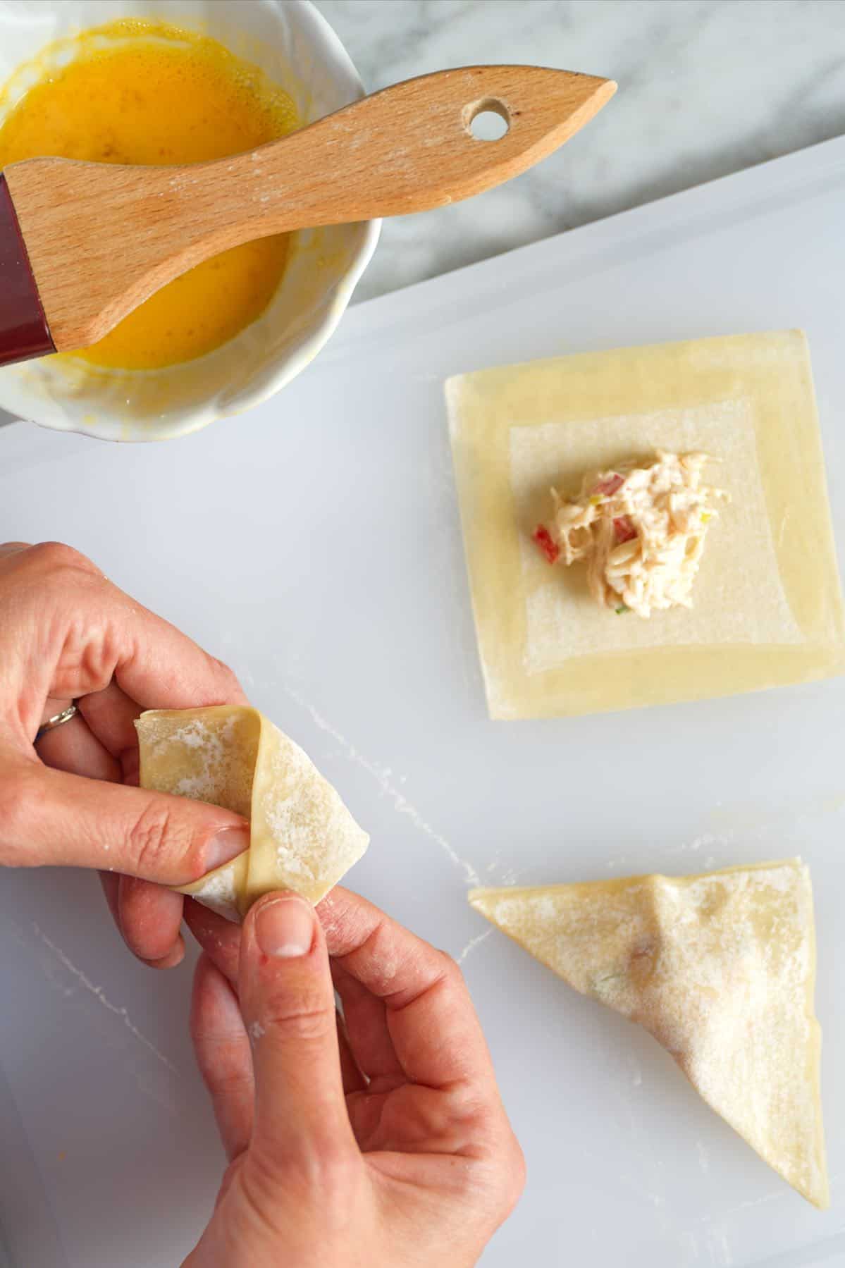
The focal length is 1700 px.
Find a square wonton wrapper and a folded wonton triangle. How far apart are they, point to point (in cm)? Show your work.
Square wonton wrapper: at (743, 544), depth ≈ 41.4 cm
Folded wonton triangle: at (700, 988), depth ≈ 40.0 cm
Difference across the image ≈ 10.6 cm
Depth difference = 41.4 − 40.0 = 1.4 cm
Straight-line distance = √(difference across the image² + depth difference²) = √(10.6² + 1.4²) = 10.7 cm
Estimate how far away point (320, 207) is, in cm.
34.0
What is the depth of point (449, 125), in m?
0.336
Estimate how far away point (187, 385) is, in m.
0.379
